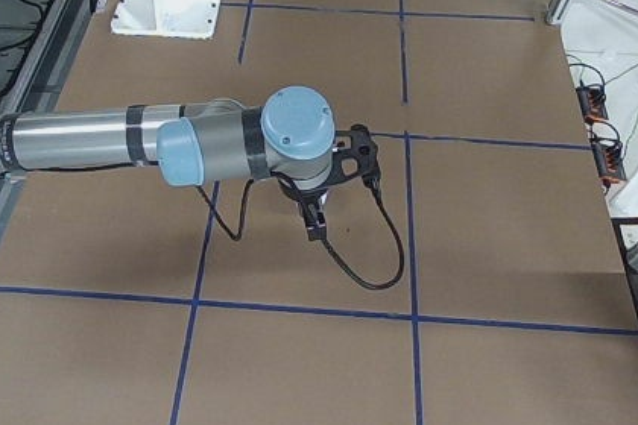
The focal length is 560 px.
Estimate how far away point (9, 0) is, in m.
2.561
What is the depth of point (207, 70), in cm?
134.9
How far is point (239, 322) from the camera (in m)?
1.004
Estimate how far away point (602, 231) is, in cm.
110.9
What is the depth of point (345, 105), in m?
1.287
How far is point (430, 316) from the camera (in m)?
1.009
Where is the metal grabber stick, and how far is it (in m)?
(626, 8), 1.630 m
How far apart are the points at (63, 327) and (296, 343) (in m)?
0.421
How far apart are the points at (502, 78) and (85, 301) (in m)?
1.037
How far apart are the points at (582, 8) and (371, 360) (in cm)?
124.1
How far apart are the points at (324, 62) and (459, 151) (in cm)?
38.8
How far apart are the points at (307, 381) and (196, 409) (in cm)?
18.9
